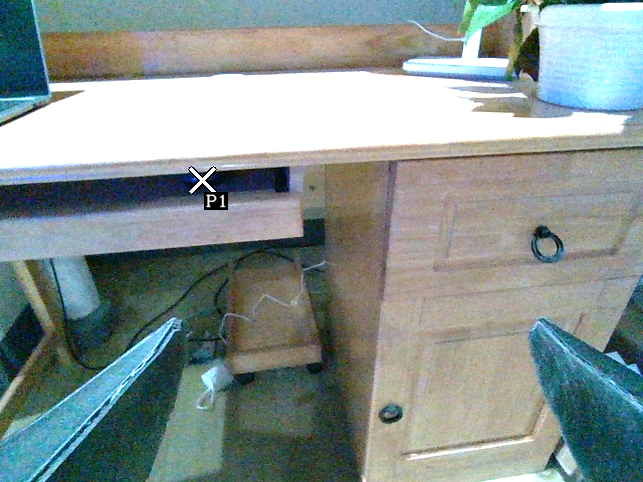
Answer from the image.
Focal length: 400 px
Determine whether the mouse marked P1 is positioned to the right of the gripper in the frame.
No
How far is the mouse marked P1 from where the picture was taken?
Approximately 16.7 inches
